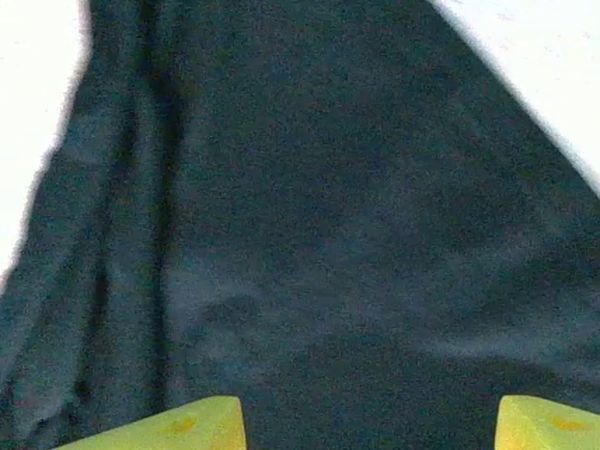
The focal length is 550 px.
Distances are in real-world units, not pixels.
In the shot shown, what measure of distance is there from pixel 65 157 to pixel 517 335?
290mm

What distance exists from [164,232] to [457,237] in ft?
0.56

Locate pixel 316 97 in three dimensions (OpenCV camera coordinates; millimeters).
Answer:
(8, -62, 267)

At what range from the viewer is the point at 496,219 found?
0.711 ft

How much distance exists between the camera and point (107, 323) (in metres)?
0.35

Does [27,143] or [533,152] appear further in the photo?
[27,143]

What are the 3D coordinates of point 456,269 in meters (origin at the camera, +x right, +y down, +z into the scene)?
(0.066, 0.019, 0.226)

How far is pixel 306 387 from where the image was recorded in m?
0.27

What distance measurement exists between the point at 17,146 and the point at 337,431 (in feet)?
1.02

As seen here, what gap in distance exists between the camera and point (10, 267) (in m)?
0.40

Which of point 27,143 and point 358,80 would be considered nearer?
point 358,80

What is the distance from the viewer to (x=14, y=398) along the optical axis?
395 mm

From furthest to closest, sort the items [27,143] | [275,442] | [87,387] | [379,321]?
[27,143], [87,387], [275,442], [379,321]

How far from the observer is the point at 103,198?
34.1 cm

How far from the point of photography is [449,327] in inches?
8.93

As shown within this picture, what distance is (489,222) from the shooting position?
0.716 feet

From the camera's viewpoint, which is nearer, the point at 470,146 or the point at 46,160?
the point at 470,146

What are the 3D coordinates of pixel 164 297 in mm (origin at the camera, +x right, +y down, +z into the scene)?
(-77, 42, 325)

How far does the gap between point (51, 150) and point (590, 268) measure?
0.33 m

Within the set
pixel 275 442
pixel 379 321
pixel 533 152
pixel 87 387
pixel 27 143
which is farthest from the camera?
pixel 27 143

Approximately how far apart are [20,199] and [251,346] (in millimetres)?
230

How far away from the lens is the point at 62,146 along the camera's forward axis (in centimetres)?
36.3

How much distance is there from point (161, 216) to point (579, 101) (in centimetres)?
22.5
